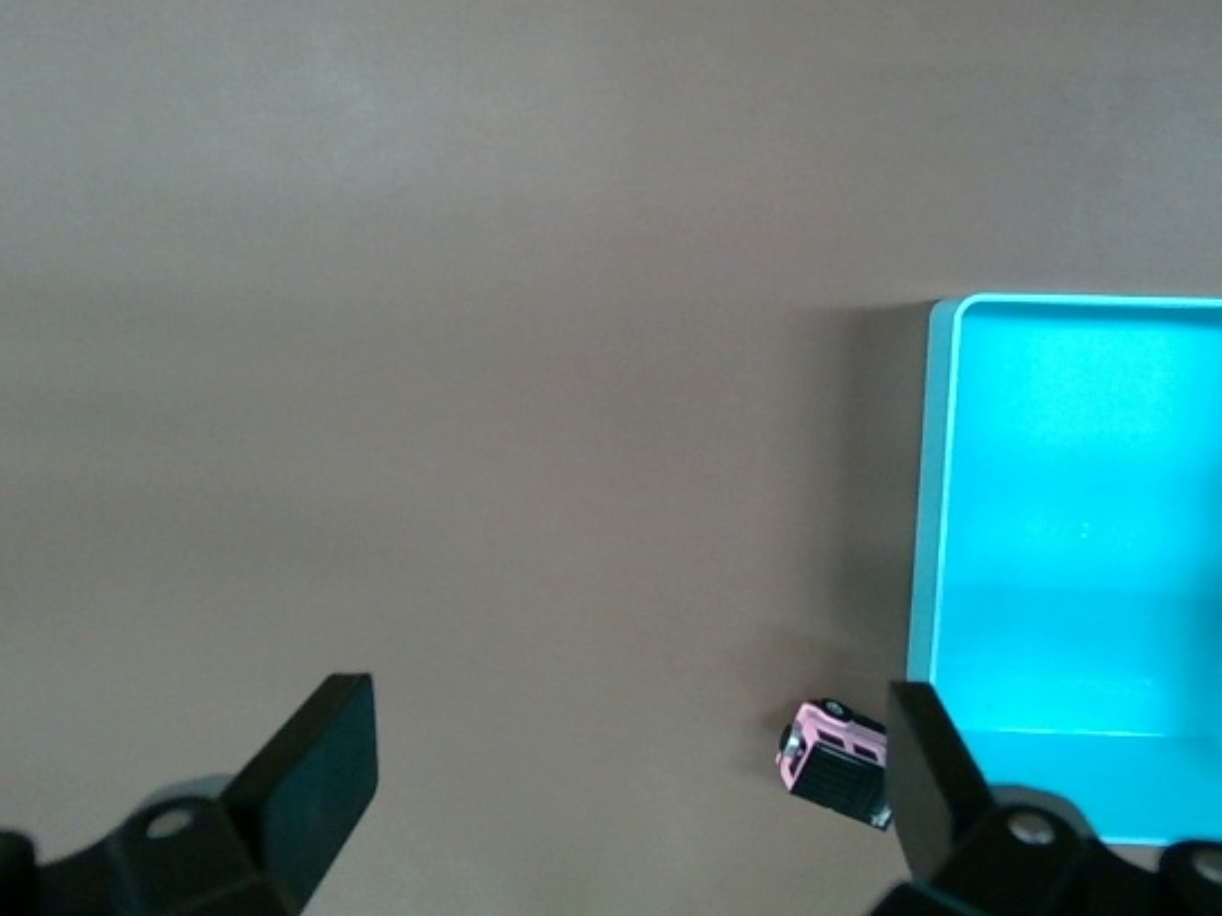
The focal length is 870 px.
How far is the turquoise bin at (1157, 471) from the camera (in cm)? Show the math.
True span ~ 32.1 cm
Opposite edges: (1135, 843), (1172, 300)
Span in the image = sqrt((1172 - 1135)**2 + (843 - 300)**2) = 544 px
Depth = focal length * true span / span in the image = 870 * 32.1 / 544 = 51.3 cm
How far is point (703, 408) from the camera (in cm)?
56.9
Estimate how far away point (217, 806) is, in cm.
10.9
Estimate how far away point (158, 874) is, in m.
0.10
